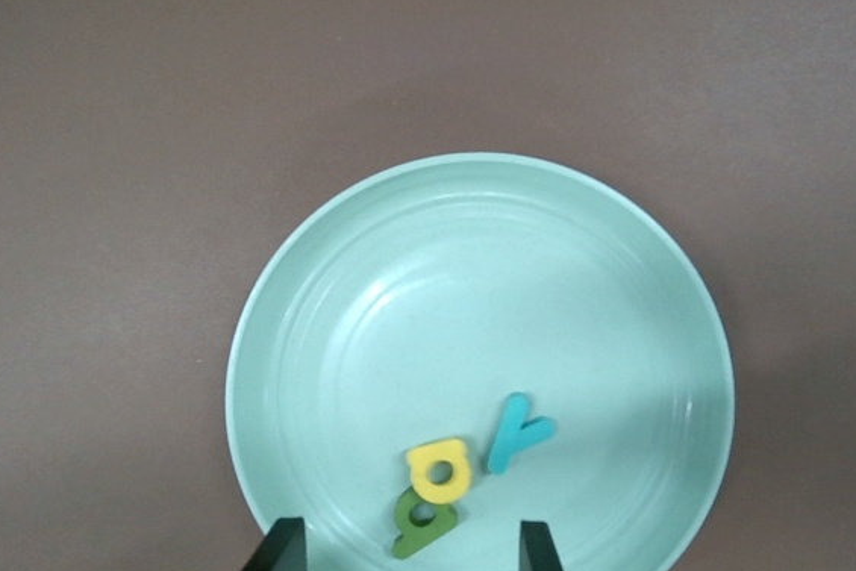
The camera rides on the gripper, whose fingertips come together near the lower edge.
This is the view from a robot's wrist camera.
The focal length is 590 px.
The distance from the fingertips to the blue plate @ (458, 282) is 11 centimeters.
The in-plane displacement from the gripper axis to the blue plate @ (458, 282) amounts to 1 centimeter right and 7 centimeters up.
